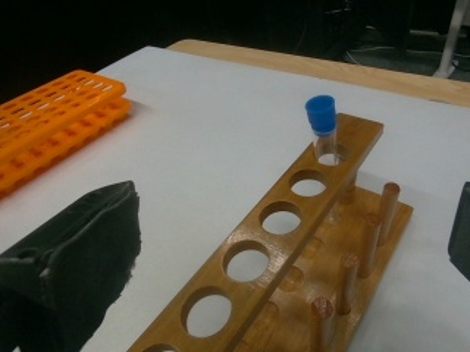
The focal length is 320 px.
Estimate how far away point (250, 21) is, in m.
1.586
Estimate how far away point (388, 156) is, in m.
0.319
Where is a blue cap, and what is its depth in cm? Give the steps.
Position in the image: (320, 104)
Edge pixels: (320, 96), (320, 134)
Span in the image = 134 - 96 = 38 px
Real span ≈ 2.1 cm
Depth = focal length * real span / span in the image = 320 * 2.1 / 38 = 17.7 cm
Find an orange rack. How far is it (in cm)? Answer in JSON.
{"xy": [13, 141], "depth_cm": 34.7}
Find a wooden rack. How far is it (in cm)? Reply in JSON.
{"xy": [298, 307], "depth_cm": 20.6}
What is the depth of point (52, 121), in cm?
37.0
